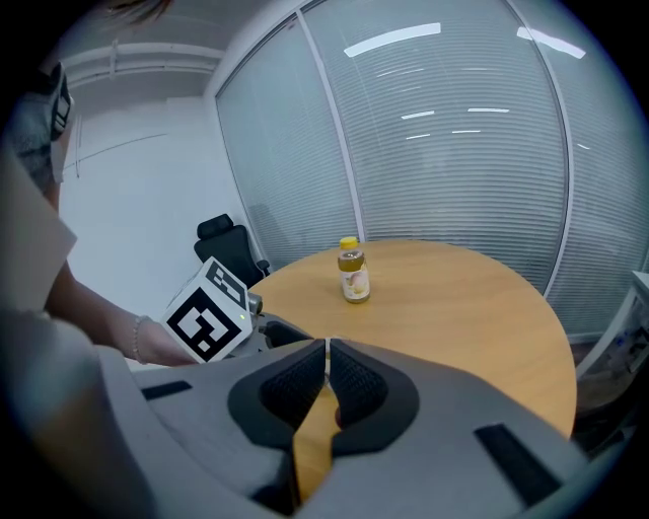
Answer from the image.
proximity winner pixel column 321, row 209 vs pixel column 238, row 186 - pixel column 321, row 209
more remote of pixel column 243, row 332 and pixel column 284, row 199 - pixel column 284, row 199
pixel column 323, row 148 distance from viewpoint - 72cm
farthest of pixel column 350, row 270 and pixel column 295, row 235 - pixel column 295, row 235
